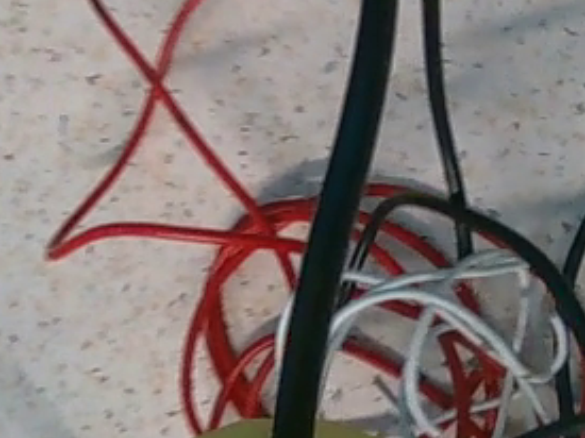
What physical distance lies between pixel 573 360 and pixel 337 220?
14.4 centimetres

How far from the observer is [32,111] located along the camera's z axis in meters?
0.269

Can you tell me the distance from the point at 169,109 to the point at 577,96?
11.0 cm

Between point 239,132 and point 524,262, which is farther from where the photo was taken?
point 239,132

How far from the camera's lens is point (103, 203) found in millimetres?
257

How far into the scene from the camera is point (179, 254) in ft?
0.802

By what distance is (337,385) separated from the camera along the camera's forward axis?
0.222 metres

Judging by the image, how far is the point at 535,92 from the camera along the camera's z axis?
0.194 meters

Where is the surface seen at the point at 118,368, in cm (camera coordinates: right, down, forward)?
(-5.3, 4.6, 25.8)

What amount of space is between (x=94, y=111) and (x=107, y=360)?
7.7 cm

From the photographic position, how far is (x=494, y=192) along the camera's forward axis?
0.201m

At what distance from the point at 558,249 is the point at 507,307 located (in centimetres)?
1.8

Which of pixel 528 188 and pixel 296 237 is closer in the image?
pixel 528 188

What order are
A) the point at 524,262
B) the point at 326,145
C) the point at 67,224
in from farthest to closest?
the point at 67,224 > the point at 326,145 > the point at 524,262

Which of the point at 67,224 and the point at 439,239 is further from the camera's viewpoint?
the point at 67,224

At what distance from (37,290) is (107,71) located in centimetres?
7.6

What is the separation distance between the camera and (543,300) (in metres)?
0.196

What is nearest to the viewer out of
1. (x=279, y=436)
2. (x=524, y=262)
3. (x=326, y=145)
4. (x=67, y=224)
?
(x=279, y=436)

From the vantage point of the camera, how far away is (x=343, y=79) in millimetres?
217

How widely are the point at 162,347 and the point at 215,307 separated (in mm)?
25

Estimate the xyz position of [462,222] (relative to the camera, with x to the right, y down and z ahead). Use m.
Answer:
(0.041, 0.001, 0.203)

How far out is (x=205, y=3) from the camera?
9.28 inches

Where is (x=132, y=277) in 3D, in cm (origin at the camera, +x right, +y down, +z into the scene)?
(-4.8, 1.7, 25.3)
